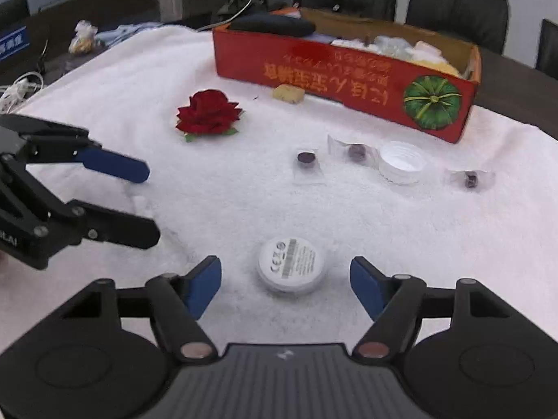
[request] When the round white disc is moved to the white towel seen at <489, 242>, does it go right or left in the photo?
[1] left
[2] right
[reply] 2
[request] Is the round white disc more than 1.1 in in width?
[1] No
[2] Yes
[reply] 2
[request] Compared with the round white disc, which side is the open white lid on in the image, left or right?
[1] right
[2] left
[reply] 1
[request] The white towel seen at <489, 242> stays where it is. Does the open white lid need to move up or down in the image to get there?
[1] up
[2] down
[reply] 2
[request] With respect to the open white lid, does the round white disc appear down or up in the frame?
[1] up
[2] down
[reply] 2
